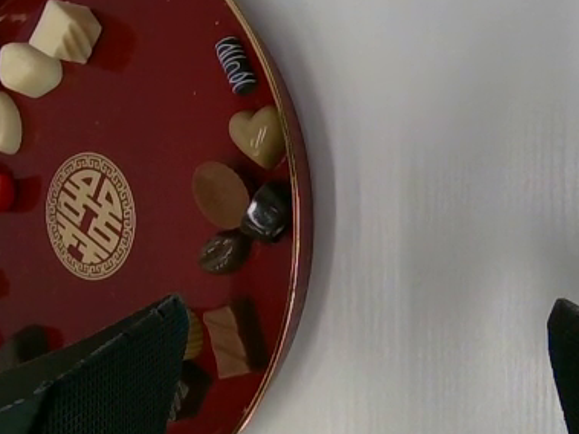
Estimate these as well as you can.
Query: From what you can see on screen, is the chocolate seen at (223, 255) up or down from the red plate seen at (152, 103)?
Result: down
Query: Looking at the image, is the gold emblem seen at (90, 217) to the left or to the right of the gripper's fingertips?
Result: left
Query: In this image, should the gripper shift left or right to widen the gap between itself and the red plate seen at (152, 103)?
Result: right
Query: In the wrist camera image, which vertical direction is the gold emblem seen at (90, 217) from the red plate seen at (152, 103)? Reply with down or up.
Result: down
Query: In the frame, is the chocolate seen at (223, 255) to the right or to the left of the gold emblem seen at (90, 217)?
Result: right
